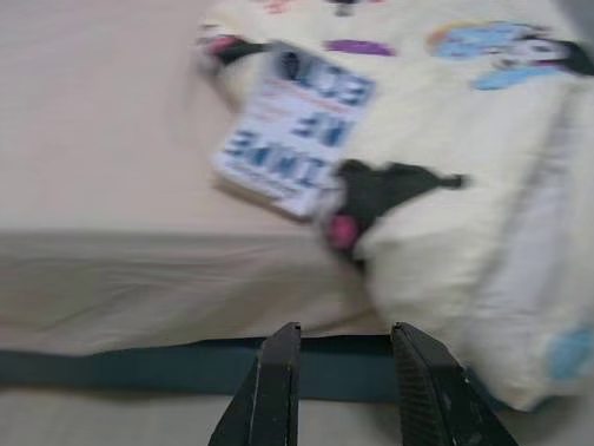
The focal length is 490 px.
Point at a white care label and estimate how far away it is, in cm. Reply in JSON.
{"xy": [281, 153], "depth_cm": 58.7}
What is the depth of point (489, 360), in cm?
48.9
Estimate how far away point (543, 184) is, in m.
0.472
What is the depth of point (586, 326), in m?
0.527
